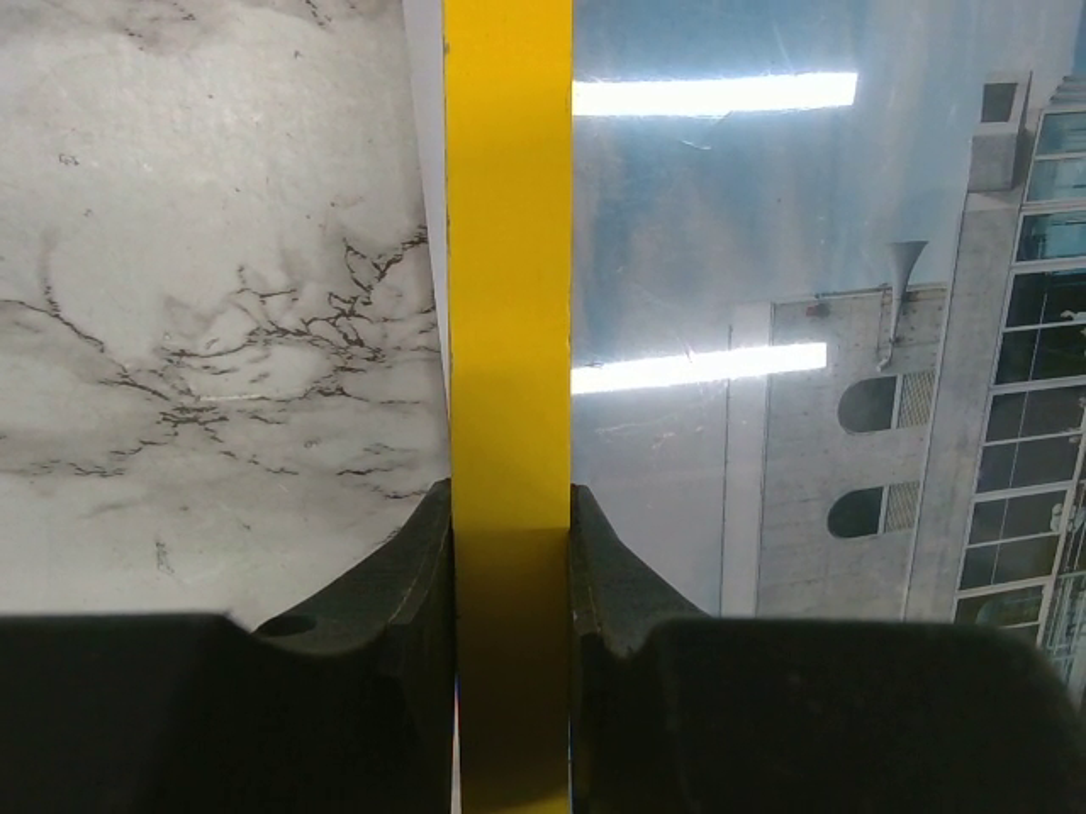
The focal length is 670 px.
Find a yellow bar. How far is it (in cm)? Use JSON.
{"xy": [506, 46], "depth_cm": 9.6}
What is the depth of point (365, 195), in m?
0.152
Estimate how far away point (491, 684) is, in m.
0.116
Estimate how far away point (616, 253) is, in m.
0.163
